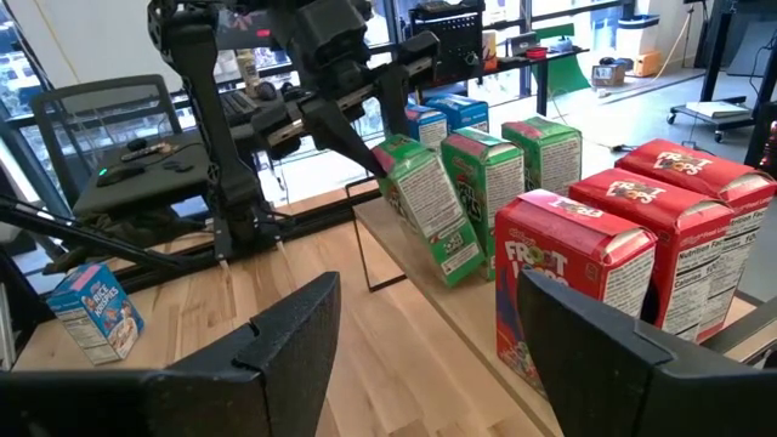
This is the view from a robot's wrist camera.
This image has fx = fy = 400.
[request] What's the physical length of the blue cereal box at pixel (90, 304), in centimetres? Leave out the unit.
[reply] 13.4
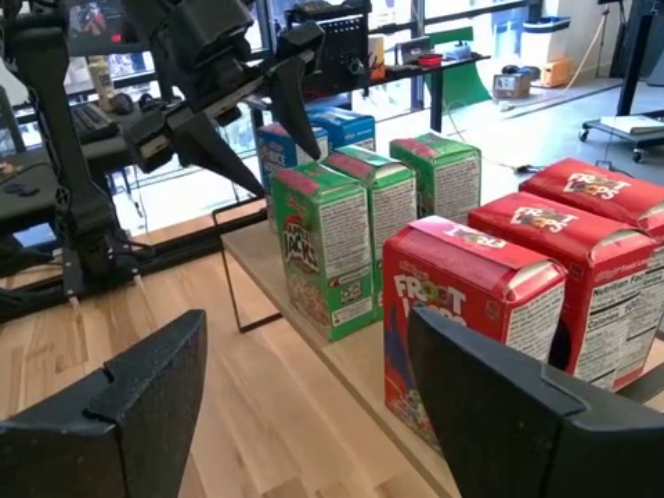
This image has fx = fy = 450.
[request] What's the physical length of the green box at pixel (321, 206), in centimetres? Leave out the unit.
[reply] 13.6
